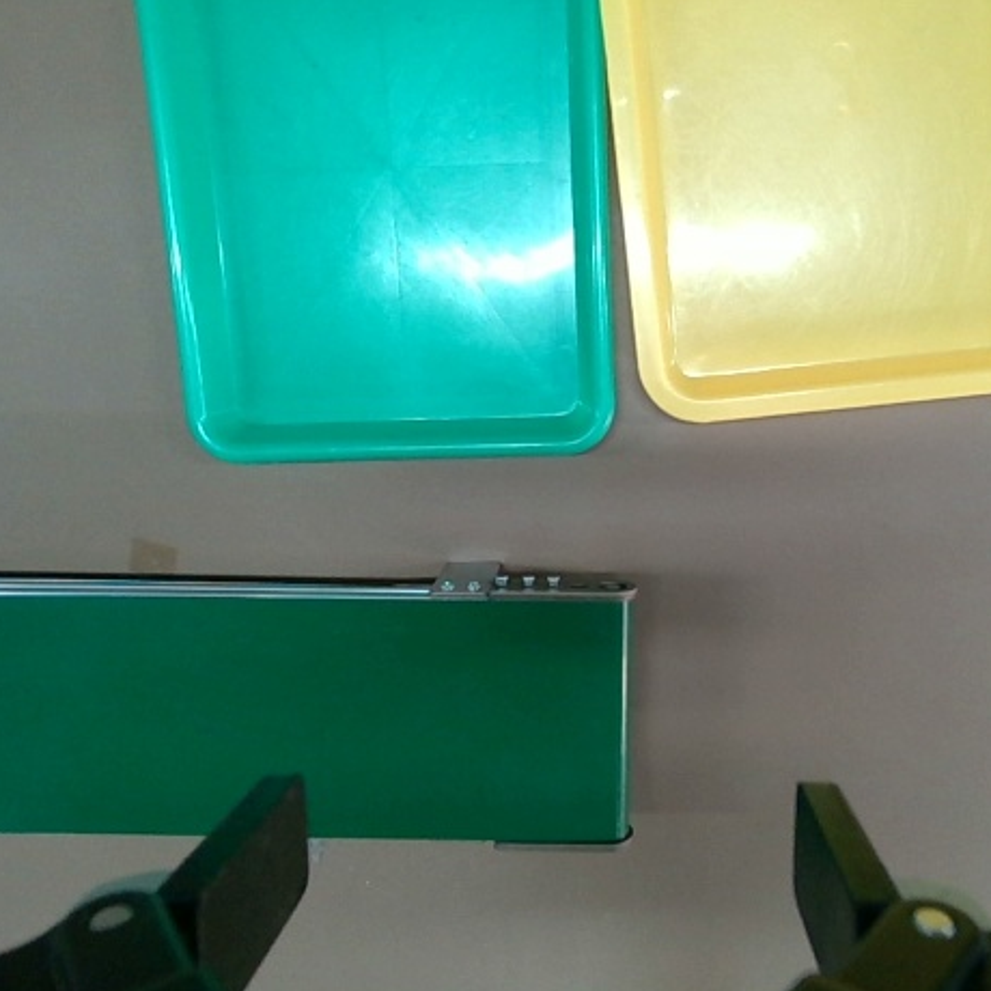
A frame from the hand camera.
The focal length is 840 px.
hmm, the yellow tray seen at x=858, y=160... left of my hand or right? Use a full sentence. Relative to the end effector, the yellow tray seen at x=858, y=160 falls on the right.
Please give the three-axis offset from the jaws to the green tray seen at x=384, y=145. Roughly is fine. Use a full sentence. The TCP reaches the green tray seen at x=384, y=145 after a tool-frame translation of 12 cm to the left, 23 cm up and 35 cm forward.
I'd like to know the vertical offset, gripper frame, from my fingers' line to the yellow tray seen at x=858, y=160. Roughly is fine. Use a full sentence. Seen from the wrist camera, the yellow tray seen at x=858, y=160 sits off the gripper axis vertically, at 22 cm up.
